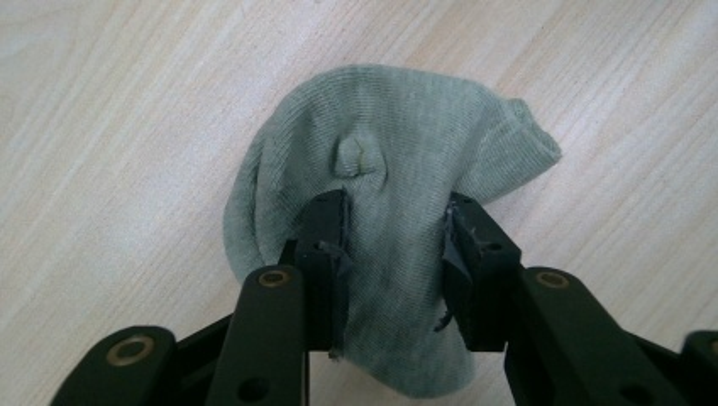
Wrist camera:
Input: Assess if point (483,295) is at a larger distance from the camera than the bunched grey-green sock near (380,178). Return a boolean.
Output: False
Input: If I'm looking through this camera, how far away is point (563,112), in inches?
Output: Depth: 4.7 inches.
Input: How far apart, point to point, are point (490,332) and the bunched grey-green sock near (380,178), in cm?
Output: Approximately 4.5 centimeters.
